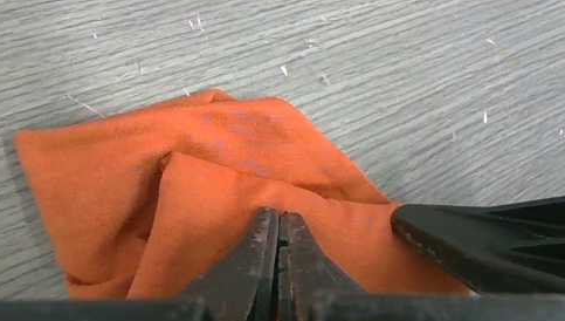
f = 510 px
distance from camera to the rust-orange underwear at x=198, y=190, in mm? Leave out the unit.
142

Camera-to-point at x=97, y=169 range, in mm? Leave out the unit.
138

Find the depth of the point at x=94, y=125. Use mm. Leave out the unit.
140

Estimate the real-world distance between the point at x=424, y=29 and the rust-orange underwear at x=198, y=190. Use mm. Leave out the unit.
115

Is it the case that the point at x=424, y=29 is closer to the camera than the point at x=164, y=247?
Nope

